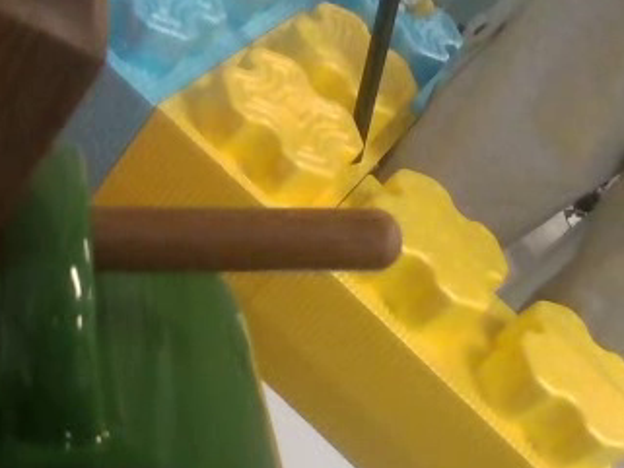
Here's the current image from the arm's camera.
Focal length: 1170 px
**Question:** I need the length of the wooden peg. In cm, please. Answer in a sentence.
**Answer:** Measured end to end, the wooden peg is approximately 4.4 cm.

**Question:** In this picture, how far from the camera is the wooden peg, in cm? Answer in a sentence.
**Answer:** The photo places the wooden peg at a depth of 16.7 cm.

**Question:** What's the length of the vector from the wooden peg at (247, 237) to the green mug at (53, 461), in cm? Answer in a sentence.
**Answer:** Going straight from the wooden peg to the green mug covers 4.2 cm.

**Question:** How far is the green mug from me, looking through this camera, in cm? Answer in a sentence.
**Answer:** The depth of the green mug is 16.0 cm.

